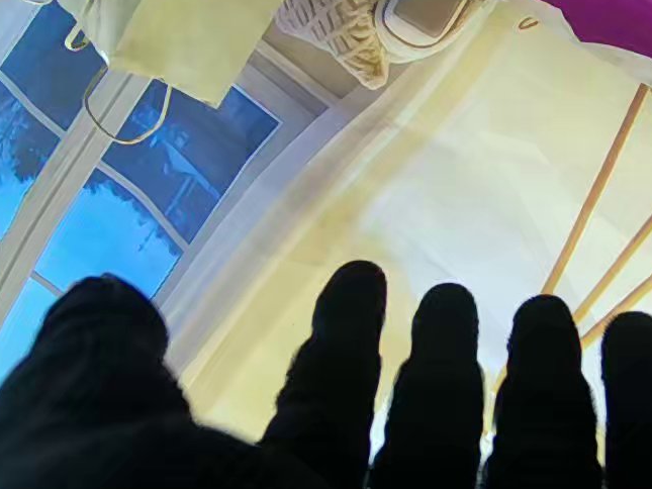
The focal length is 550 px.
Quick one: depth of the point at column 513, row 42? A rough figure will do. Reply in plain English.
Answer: The point at column 513, row 42 lies at roughly 68 cm from the camera.
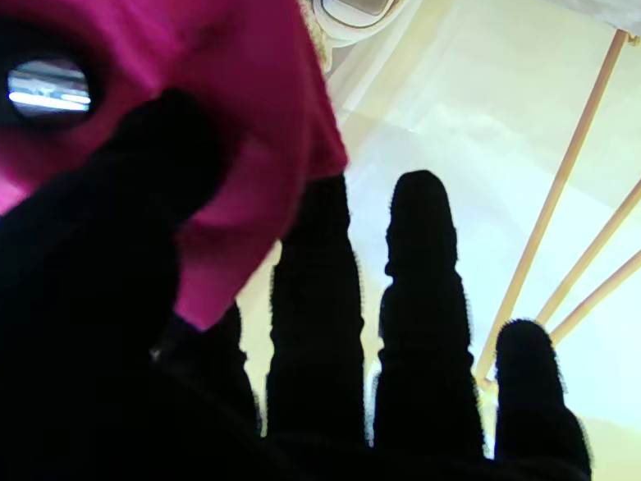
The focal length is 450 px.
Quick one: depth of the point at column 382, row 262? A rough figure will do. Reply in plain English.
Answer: The point at column 382, row 262 lies at roughly 54 cm from the camera.
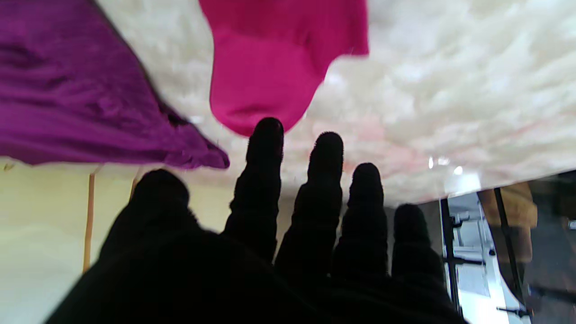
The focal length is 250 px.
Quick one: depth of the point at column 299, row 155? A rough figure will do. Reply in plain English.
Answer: The point at column 299, row 155 lies at roughly 33 cm from the camera.
